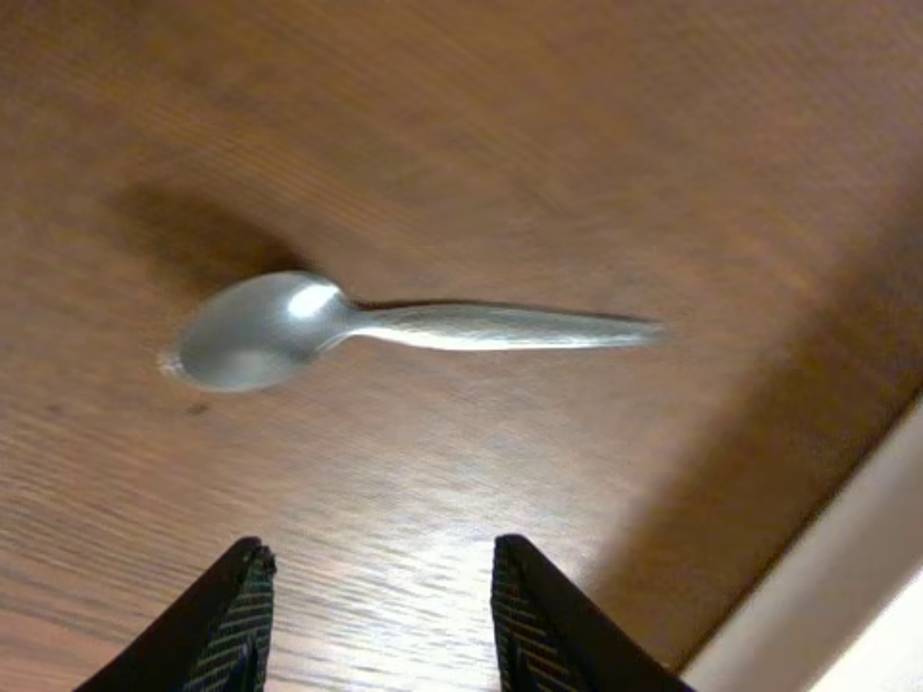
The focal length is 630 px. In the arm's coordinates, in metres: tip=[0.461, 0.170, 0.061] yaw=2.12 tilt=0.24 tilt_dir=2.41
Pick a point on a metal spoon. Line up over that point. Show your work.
Metal spoon: at (279, 318)
Where the gripper would land: (318, 373)
Offset right in the picture ~ -0.010 m
Offset up in the picture ~ 0.019 m
Picture right, in the arm's axes = (cos(yaw), sin(yaw)) = (cos(2.12), sin(2.12)) = (-0.522, 0.853)
Picture up, in the arm's axes = (-sin(yaw), cos(yaw)) = (-0.853, -0.522)
Move = offset right * picture right + offset up * picture up = -0.010 * (-0.522, 0.853) + 0.019 * (-0.853, -0.522) = (-0.011, -0.018) m
Goal = tip + move = (0.461, 0.170) + (-0.011, -0.018) = (0.450, 0.152) m
Distance to move = sqrt((-0.011)**2 + (-0.018)**2) = 0.021 m
Lined up already (within 0.02 m)? 0.021 >= 0.02, so no
